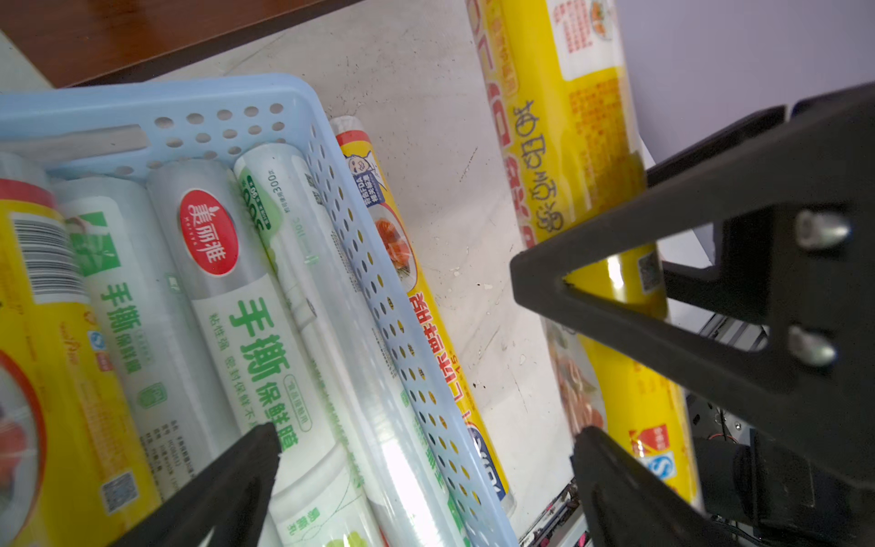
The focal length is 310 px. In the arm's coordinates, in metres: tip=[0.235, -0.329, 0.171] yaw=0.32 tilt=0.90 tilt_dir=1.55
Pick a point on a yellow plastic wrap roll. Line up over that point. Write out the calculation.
Yellow plastic wrap roll: pixel (548, 44)
Where the gripper would land: (362, 419)
Error right in the image ≈ 0.013 m
Error up in the image ≈ 0.100 m
Image right, in the arm's axes = (cos(yaw), sin(yaw)) = (cos(0.32), sin(0.32)) = (0.949, 0.315)
Image up, in the arm's axes = (-sin(yaw), cos(yaw)) = (-0.315, 0.949)
Move = error right × image right + error up × image up = 0.013 × (0.949, 0.315) + 0.100 × (-0.315, 0.949) = (-0.019, 0.099) m
Goal = tip + move = (0.235, -0.329) + (-0.019, 0.099) = (0.216, -0.230) m
Distance to move = √((-0.019)² + 0.099²) = 0.101 m
Already lined up (within 0.02 m)? 0.101 ≥ 0.02, so no
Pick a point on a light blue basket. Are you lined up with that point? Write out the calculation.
Light blue basket: pixel (198, 118)
Where the gripper would land: (362, 419)
Error right in the image ≈ -0.112 m
Error up in the image ≈ 0.152 m
Image right, in the arm's axes = (cos(yaw), sin(yaw)) = (cos(0.32), sin(0.32)) = (0.949, 0.315)
Image up, in the arm's axes = (-sin(yaw), cos(yaw)) = (-0.315, 0.949)
Move = error right × image right + error up × image up = -0.112 × (0.949, 0.315) + 0.152 × (-0.315, 0.949) = (-0.154, 0.109) m
Goal = tip + move = (0.235, -0.329) + (-0.154, 0.109) = (0.081, -0.220) m
Distance to move = √((-0.154)² + 0.109²) = 0.189 m
Lined up (within 0.02 m)? 0.189 ≥ 0.02, so no
